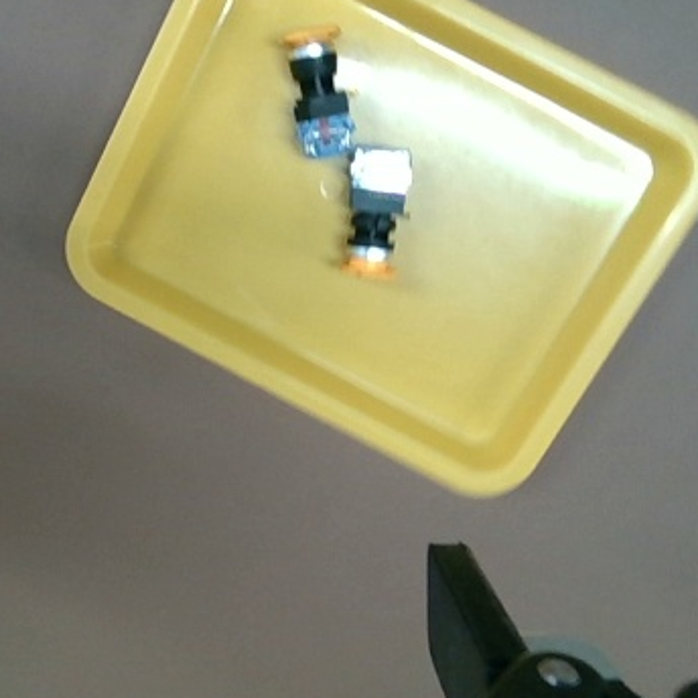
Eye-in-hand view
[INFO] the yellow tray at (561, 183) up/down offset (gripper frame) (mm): up 77
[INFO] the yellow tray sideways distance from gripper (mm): right 208
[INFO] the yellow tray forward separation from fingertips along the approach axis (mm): 331
